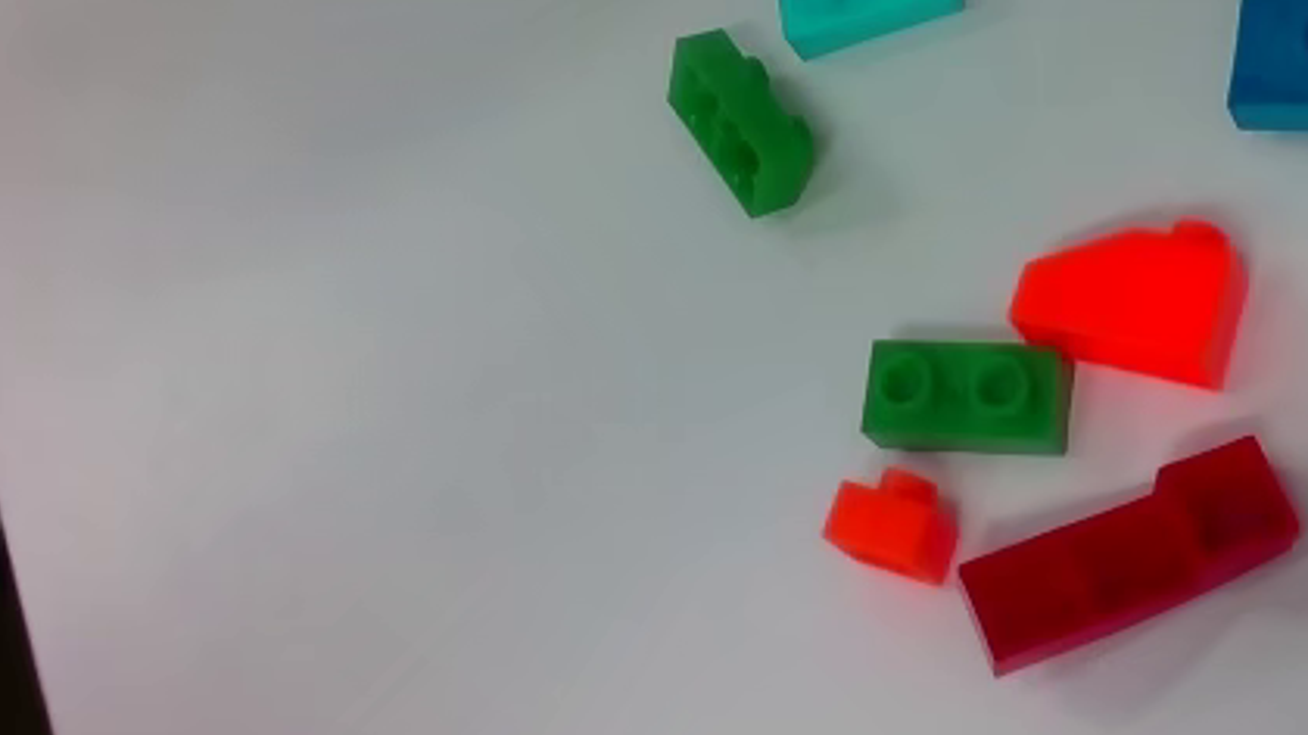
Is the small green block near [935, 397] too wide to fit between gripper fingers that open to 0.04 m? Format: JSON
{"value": false}
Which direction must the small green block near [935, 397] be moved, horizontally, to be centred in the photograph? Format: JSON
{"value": "left"}
